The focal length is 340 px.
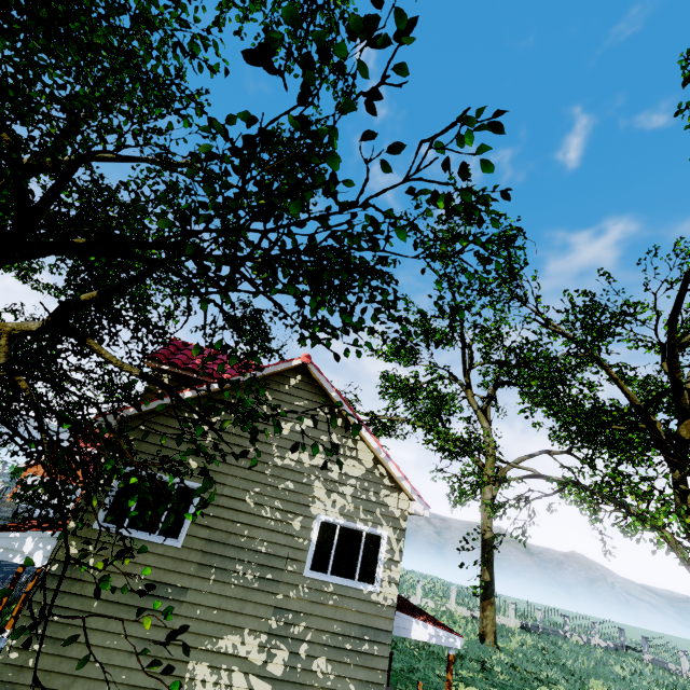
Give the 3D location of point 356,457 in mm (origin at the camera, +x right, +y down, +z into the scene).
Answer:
(326, 3240, 9922)

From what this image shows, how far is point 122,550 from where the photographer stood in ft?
10.5

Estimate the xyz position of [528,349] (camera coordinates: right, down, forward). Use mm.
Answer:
(15085, 398, 28312)

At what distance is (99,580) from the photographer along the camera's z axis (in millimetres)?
3211

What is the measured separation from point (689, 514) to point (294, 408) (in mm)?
16514

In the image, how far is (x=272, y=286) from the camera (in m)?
3.30

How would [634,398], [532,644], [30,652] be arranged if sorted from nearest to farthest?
[30,652]
[634,398]
[532,644]

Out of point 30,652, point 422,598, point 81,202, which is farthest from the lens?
point 422,598

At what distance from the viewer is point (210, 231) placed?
336cm

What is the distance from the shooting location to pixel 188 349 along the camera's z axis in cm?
1091

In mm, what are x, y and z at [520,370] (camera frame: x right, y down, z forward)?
(14346, 2075, 28250)

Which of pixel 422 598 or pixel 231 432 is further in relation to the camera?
pixel 422 598

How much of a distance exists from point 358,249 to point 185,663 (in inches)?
373

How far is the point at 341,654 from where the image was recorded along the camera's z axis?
26.5 feet

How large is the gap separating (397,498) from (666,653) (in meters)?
54.2

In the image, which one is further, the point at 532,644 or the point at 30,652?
the point at 532,644

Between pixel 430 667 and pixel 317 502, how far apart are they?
1527cm

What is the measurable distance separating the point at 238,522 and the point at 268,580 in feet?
4.99

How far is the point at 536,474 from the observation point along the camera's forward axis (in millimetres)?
17031

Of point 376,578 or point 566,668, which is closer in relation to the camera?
point 376,578

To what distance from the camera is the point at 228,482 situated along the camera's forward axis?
349 inches

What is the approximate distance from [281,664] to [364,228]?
9.60 m

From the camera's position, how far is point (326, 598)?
8.43 metres
